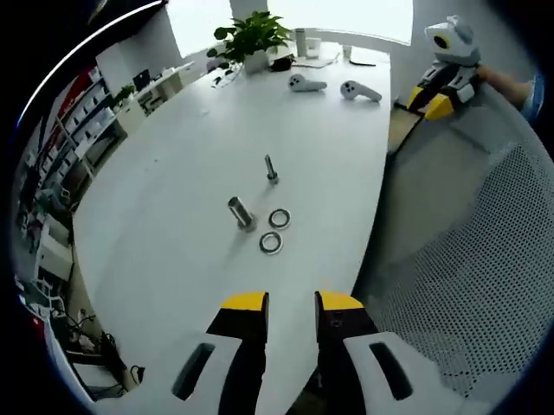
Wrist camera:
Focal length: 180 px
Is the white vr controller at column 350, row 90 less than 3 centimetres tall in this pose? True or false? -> False
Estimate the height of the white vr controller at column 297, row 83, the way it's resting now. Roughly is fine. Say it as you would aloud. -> Five centimetres
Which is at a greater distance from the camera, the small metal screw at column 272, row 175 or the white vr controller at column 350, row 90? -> The white vr controller
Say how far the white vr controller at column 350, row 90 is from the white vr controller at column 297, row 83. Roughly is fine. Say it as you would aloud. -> Seventeen centimetres
